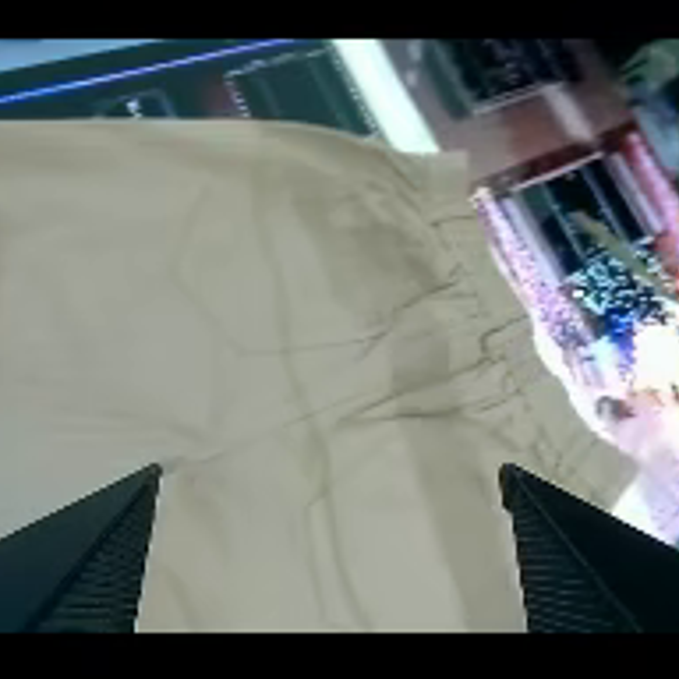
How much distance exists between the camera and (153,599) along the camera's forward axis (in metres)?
0.423

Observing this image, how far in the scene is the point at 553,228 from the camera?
0.643 metres

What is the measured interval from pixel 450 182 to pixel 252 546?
11.91 inches

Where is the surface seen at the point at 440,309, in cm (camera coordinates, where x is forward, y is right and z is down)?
(57.1, 6.7, -2.0)

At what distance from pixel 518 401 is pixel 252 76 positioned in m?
0.286

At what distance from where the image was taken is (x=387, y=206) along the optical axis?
0.582 metres

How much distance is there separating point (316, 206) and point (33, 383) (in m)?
0.217

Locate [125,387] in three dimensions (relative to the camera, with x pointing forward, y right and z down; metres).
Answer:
(0.460, -0.117, 0.026)

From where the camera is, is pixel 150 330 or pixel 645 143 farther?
pixel 645 143

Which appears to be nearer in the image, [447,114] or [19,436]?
[19,436]

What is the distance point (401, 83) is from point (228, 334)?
256mm

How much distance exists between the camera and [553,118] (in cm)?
68.4

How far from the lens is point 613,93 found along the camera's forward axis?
0.721 meters

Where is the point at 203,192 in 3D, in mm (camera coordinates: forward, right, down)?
(523, -84, -91)

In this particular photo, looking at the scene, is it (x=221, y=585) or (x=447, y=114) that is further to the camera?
(x=447, y=114)

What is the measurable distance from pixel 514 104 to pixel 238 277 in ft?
0.959

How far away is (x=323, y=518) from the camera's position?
1.591ft

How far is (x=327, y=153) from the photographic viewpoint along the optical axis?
22.62 inches

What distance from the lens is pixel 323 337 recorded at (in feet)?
1.721

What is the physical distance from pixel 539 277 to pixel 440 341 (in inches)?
4.25

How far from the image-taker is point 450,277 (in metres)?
0.584
